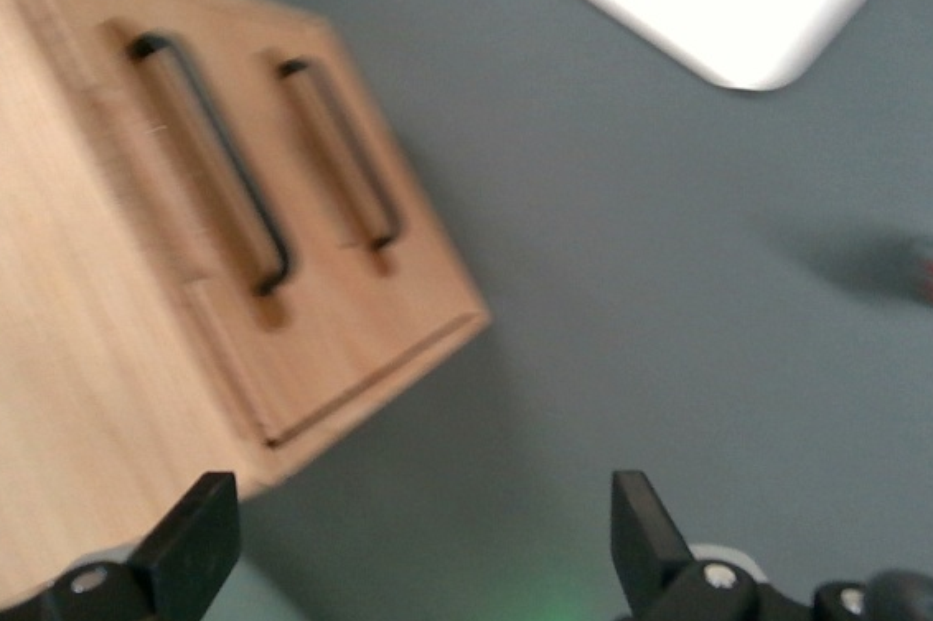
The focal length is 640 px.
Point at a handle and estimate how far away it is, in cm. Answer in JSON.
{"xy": [320, 106], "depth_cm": 51.3}
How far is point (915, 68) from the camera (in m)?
0.456
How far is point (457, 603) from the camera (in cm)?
70.2
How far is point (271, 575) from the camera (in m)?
0.800
